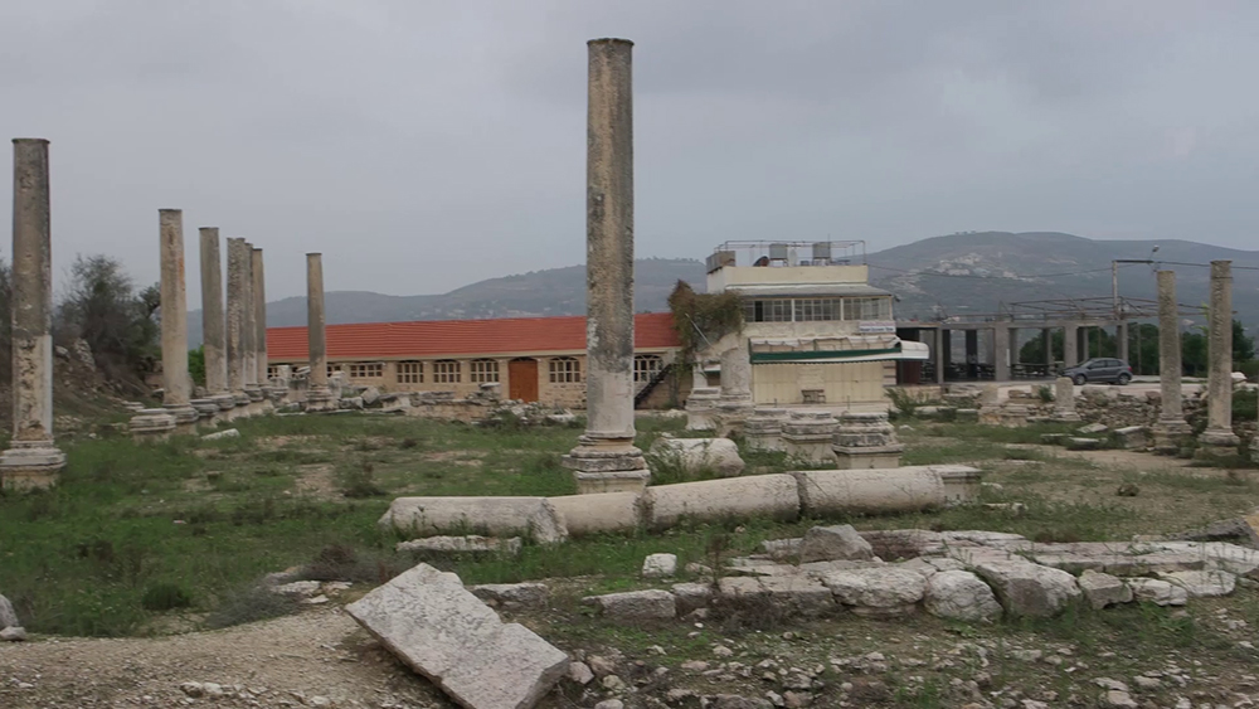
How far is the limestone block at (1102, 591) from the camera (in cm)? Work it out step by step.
Edges: (1080, 589), (1131, 589)
Physical size ≈ 35.5 cm
Apparent size = 1131 − 1080 = 51 px
Focal length ≈ 1110 px
Distance = focal length × physical size ÷ apparent size = 1110 × 35.5 ÷ 51 = 772.6 cm
